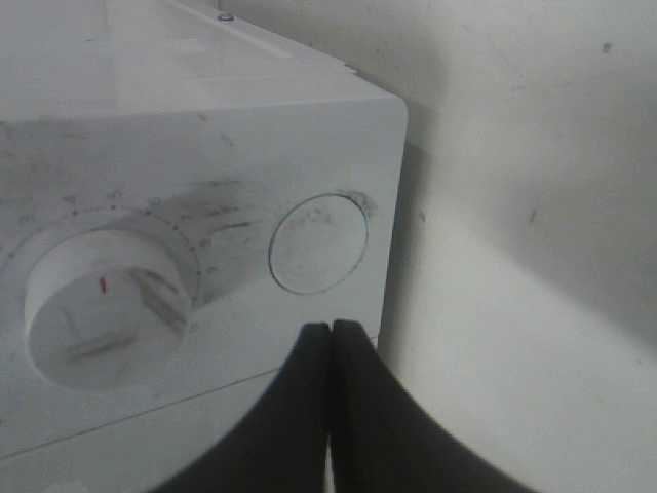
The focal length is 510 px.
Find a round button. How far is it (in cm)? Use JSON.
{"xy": [319, 243], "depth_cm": 16.3}
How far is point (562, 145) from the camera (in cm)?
13.2
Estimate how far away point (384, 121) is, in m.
0.156
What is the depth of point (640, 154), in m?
0.115
